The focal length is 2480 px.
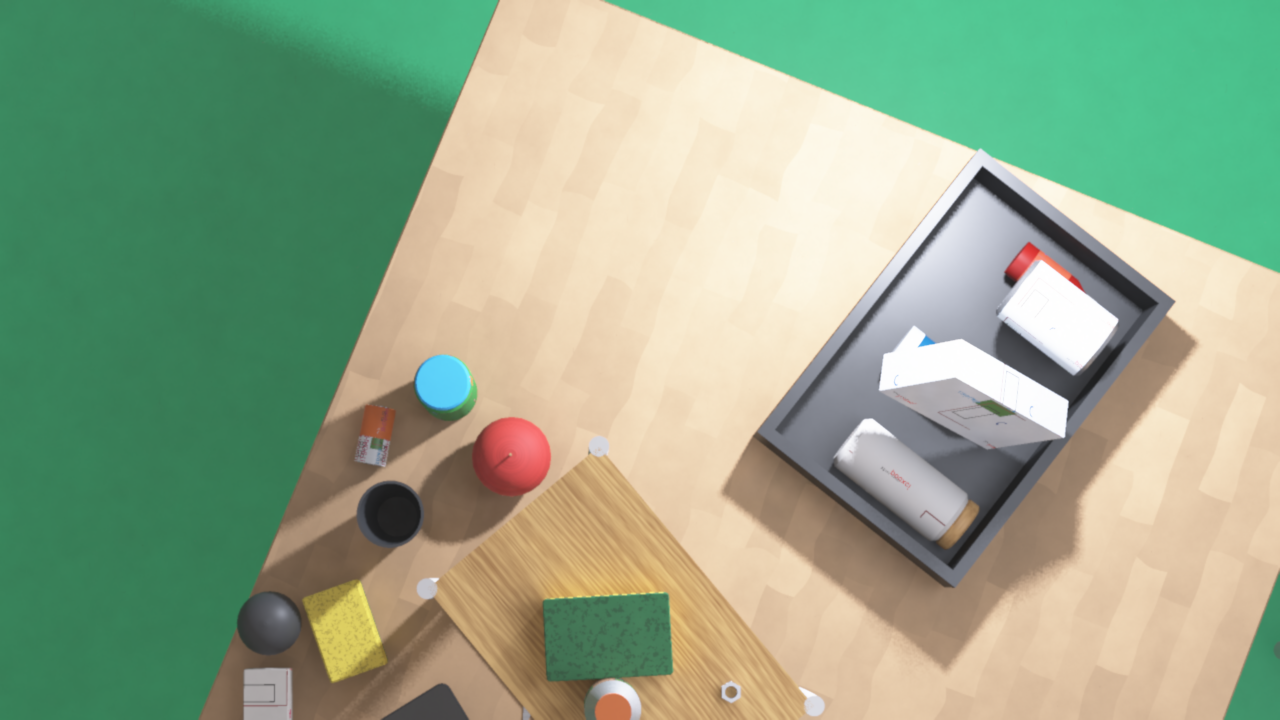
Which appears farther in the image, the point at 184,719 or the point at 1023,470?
the point at 184,719

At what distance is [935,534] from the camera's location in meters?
2.58

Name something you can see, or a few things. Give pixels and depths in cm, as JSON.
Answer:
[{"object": "sponge", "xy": [607, 636], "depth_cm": 211.6}, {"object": "box", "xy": [973, 395], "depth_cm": 245.2}]

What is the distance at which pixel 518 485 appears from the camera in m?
2.57

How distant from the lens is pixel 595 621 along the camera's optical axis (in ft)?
6.95

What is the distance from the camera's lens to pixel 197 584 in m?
3.48

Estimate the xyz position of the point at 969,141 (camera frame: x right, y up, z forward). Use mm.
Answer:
(474, 314, 3562)

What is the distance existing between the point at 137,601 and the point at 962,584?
4.418ft

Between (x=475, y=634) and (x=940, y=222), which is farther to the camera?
(x=940, y=222)

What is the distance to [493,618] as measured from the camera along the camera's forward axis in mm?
2152

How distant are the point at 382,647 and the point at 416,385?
301mm

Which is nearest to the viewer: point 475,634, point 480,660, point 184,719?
point 475,634

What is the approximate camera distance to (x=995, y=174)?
259.7cm

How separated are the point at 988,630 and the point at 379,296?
739 millimetres

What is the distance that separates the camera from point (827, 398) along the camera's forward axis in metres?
2.64

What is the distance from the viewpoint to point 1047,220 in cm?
261.0

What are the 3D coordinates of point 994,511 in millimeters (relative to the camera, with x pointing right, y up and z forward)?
(371, -159, 2593)

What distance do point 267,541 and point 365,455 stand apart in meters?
0.93
